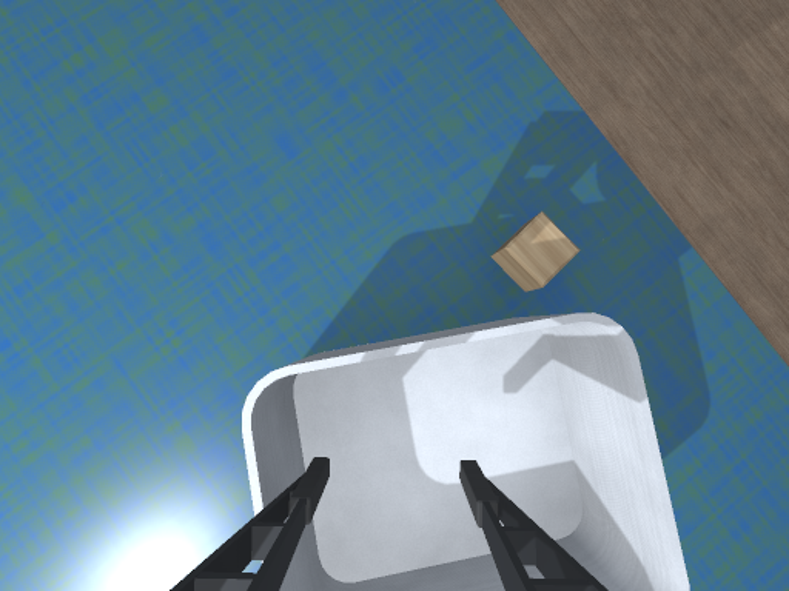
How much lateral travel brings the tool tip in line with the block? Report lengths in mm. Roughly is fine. 61 mm right.
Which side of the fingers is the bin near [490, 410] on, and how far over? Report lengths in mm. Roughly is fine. 45 mm right.
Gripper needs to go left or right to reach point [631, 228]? Right.
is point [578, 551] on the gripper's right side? Yes.
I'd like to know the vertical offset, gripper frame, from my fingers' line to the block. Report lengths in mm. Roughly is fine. 86 mm up.
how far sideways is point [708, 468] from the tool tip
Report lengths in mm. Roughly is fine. 152 mm right.
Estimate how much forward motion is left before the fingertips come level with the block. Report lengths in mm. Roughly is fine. 18 mm.
